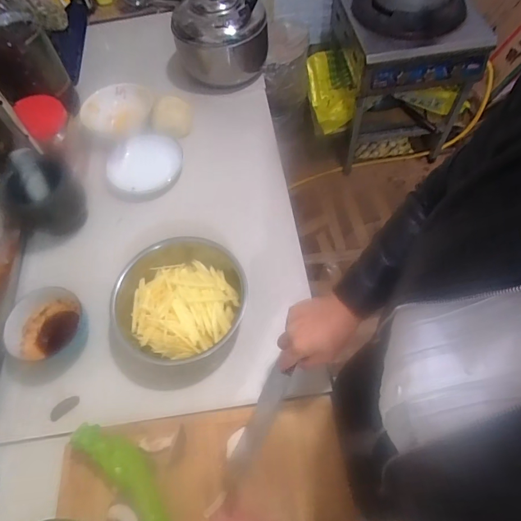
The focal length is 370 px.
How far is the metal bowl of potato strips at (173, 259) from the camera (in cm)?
69.4
